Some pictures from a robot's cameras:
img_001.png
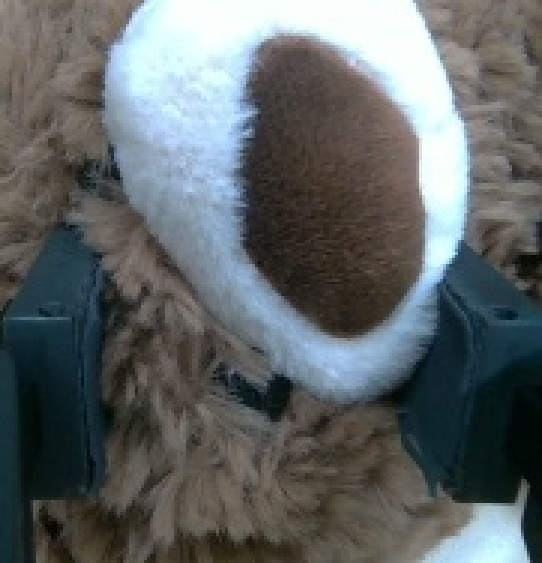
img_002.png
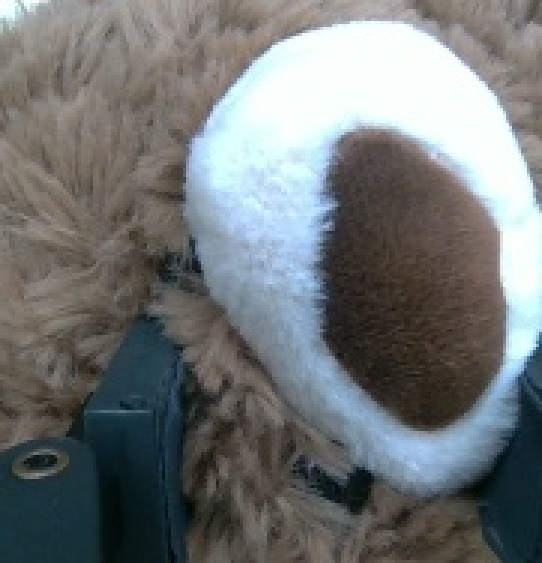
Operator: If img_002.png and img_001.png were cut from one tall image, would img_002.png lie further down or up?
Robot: up
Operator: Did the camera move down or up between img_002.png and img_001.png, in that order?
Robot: down
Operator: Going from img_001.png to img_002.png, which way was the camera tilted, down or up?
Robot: up
